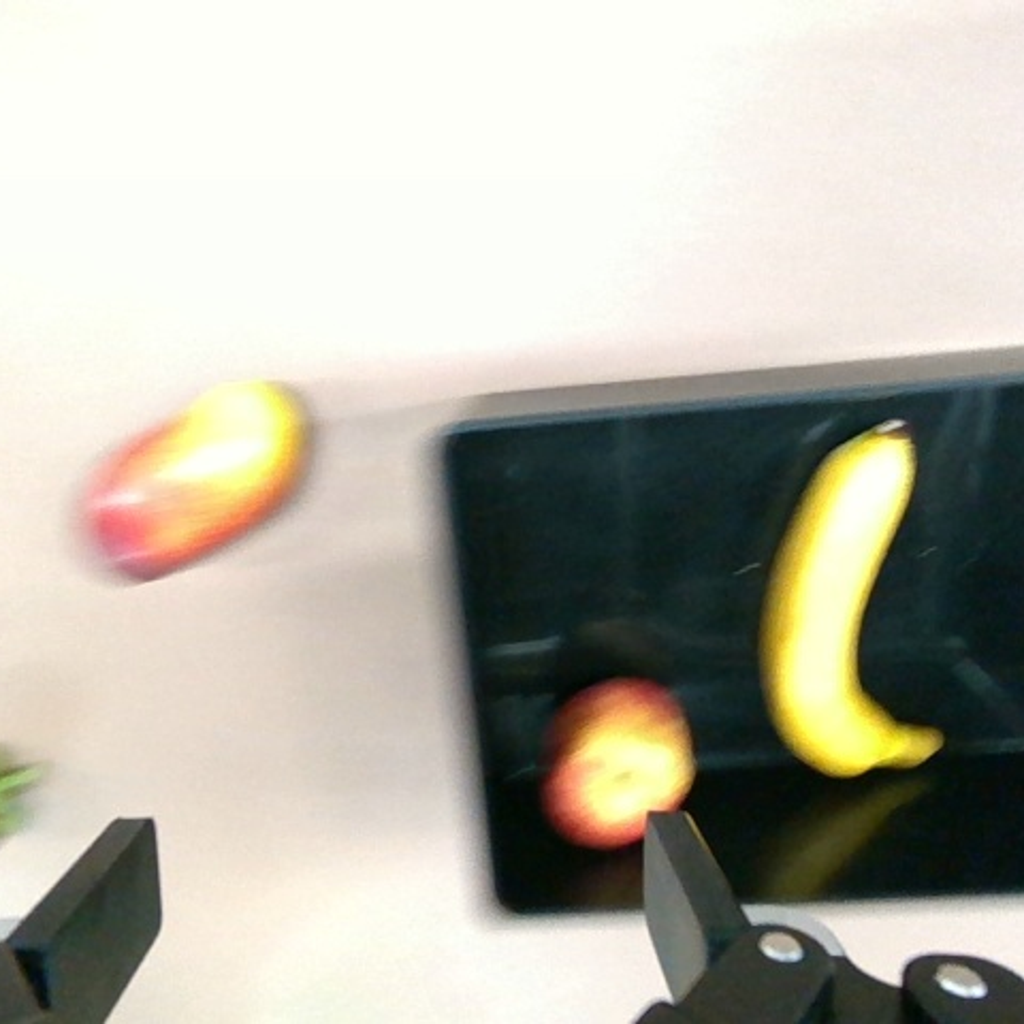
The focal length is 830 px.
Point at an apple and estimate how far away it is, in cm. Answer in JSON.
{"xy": [621, 760], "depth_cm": 39.9}
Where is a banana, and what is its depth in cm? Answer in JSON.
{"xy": [848, 609], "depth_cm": 40.1}
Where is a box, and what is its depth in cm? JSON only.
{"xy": [1008, 536], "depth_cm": 40.9}
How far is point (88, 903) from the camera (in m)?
0.122
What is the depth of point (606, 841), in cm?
41.9
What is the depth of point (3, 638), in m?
0.467
